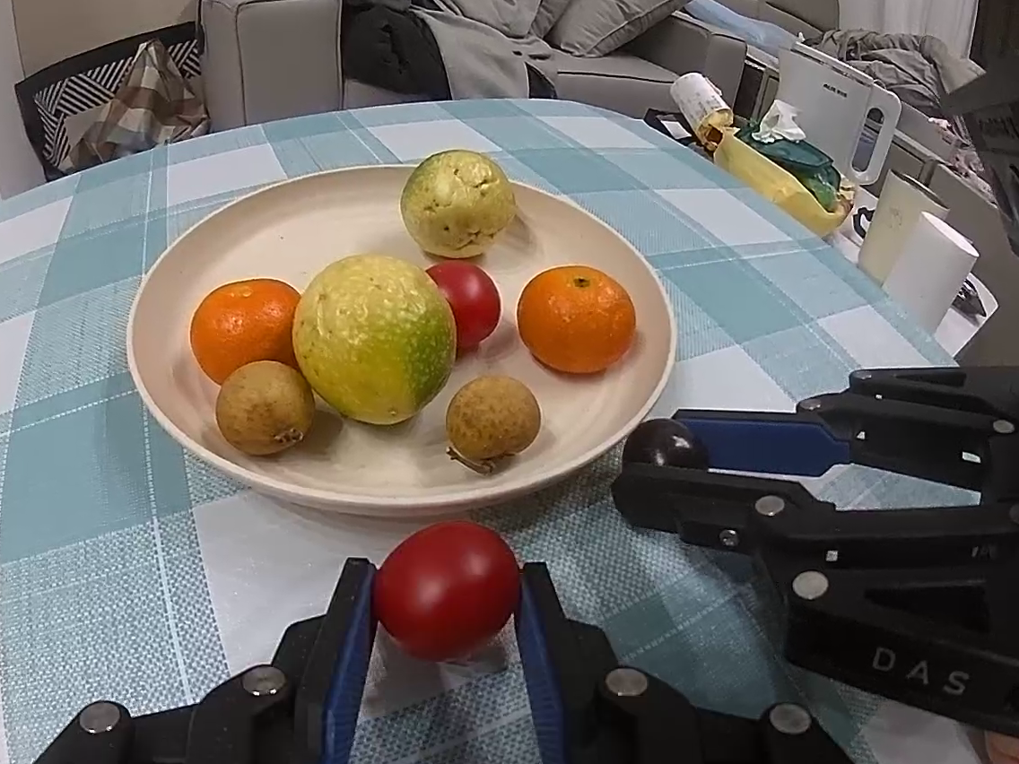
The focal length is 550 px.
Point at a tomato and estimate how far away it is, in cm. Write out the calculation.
Position in the image: (448, 600)
Endpoints: (389, 634), (508, 545)
Size in the image = √((508 - 389)² + (634 - 545)²) = 149 px
Real size ≈ 3.3 cm
Distance from the camera = focal length × real size / size in the image = 550 × 3.3 / 149 = 12.2 cm
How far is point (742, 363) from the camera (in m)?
0.237
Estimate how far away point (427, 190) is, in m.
0.236
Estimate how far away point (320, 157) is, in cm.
36.4
